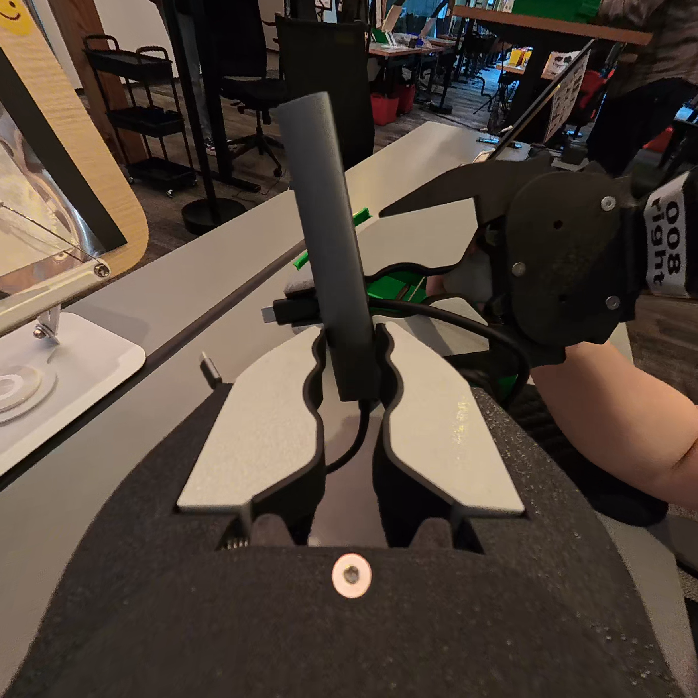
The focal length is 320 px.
Query: Between the spot at pixel (x=600, y=71) and the spot at pixel (x=22, y=208), what's closest to the camera?
Result: spot at pixel (x=22, y=208)
Query: Any idea how far the spot at pixel (x=600, y=71) is from the spot at pixel (x=383, y=381)? (Unit: inches)
Result: 196.6
Query: The spot at pixel (x=353, y=24) and the spot at pixel (x=383, y=381): which of them is farther from the lens?
Result: spot at pixel (x=353, y=24)
Query: Report the point-to-point distance between the spot at pixel (x=353, y=24) and the spot at pixel (x=22, y=208). (Unit: inches)
Result: 60.3
Query: So how far away from us is the spot at pixel (x=621, y=530) in this picture? (Unit: inches)
Result: 12.4
